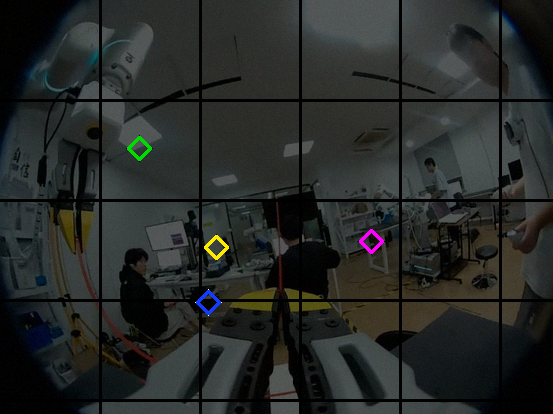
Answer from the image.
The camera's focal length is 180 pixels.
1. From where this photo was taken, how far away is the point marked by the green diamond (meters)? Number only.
2.03
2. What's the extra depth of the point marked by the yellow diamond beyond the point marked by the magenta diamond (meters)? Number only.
1.01
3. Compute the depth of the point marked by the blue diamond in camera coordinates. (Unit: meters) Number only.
2.76
